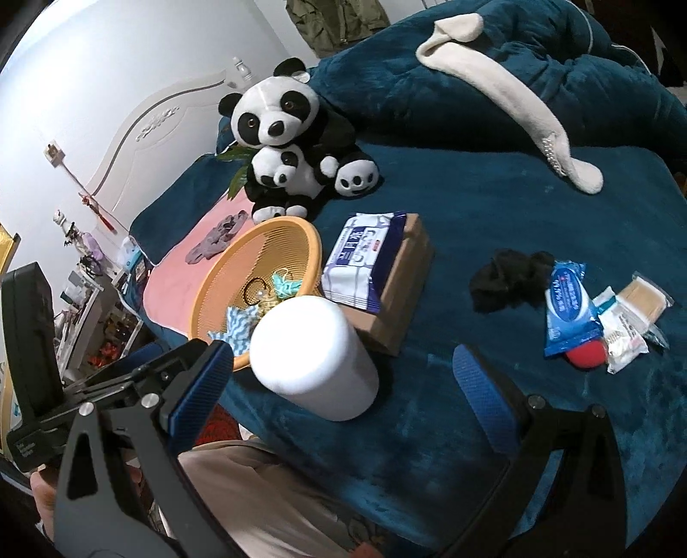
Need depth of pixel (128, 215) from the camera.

approx. 0.934 m

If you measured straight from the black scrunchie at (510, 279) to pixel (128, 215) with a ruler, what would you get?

approx. 1.401 m

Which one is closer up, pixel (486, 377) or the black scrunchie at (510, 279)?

pixel (486, 377)

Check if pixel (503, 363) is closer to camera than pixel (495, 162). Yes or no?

yes

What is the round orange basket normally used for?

Holding or storing small items.

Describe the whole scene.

The view looks down on a bed with dark teal bedding and a white headboard against a pale wall. A plush panda holding a smaller panda sits near a basket of hair ties, a white cylinder and a brown box with a packet leaning on it. More packets and a black cloth item lie to the right, and the dark jaws of a gripper show at the bottom.

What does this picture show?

A gripper with two dark jaws is held over a bed with a dark teal cover, where a plush panda, a basket and various small items are laid out.

